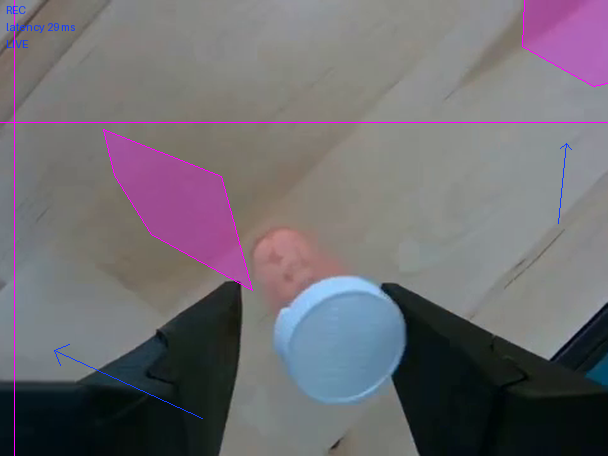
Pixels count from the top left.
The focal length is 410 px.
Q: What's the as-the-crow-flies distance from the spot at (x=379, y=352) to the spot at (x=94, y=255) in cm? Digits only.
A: 9.7
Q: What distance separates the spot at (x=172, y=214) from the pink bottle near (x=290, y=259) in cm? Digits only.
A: 4.2
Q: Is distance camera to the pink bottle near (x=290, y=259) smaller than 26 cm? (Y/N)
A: Y
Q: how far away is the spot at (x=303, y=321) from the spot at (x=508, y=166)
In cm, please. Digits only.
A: 12.5
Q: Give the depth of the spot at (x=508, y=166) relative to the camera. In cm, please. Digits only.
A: 16.4
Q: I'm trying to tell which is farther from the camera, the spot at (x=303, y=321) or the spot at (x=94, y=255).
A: spot at (x=94, y=255)
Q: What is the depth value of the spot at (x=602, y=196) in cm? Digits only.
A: 18.0
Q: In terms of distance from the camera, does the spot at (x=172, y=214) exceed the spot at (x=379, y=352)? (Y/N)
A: Y
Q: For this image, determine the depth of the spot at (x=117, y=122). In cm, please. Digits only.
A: 12.2
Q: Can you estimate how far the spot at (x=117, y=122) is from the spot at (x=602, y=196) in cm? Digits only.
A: 19.3
